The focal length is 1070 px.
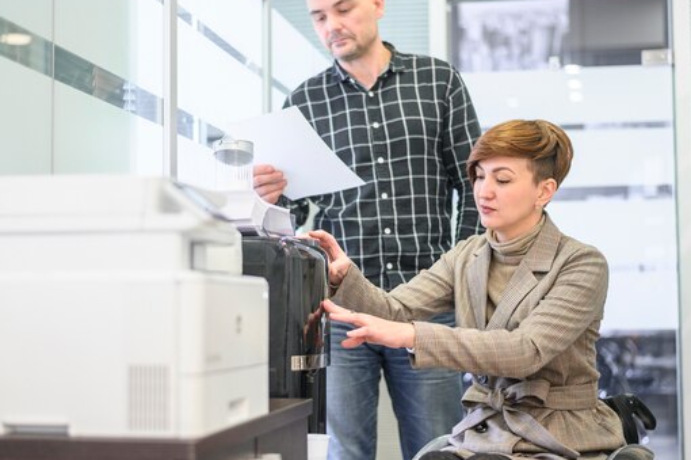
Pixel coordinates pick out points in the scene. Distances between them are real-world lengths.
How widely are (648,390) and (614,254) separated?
0.55 meters

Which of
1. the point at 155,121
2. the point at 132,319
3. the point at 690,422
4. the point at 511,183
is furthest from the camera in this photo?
the point at 690,422

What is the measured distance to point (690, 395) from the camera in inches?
163

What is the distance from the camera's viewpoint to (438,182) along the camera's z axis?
2.91 meters

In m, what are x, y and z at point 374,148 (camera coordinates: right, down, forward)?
(0.08, -0.22, 2.91)

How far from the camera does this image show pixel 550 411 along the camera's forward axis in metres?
2.15

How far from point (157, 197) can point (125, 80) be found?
1.17m

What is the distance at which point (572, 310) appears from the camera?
6.95 feet

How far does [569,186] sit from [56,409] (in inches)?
125

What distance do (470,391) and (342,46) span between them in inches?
42.7

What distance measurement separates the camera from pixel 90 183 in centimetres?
142

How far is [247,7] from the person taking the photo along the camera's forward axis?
371 cm

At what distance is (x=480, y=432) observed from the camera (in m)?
2.21

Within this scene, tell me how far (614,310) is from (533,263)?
214 cm

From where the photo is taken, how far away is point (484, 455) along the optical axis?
207 centimetres

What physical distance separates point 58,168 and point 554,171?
103 centimetres

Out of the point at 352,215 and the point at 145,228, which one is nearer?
the point at 145,228

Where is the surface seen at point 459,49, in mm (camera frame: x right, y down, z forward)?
(460, -725, 4324)

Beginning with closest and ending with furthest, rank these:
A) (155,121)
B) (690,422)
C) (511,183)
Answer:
(511,183), (155,121), (690,422)

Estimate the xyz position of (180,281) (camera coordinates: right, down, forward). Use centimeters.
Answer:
(-21, 7, 137)

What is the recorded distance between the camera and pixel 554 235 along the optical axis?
7.43 ft

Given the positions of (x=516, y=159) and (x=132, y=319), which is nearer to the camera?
(x=132, y=319)

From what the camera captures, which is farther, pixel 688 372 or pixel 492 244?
pixel 688 372
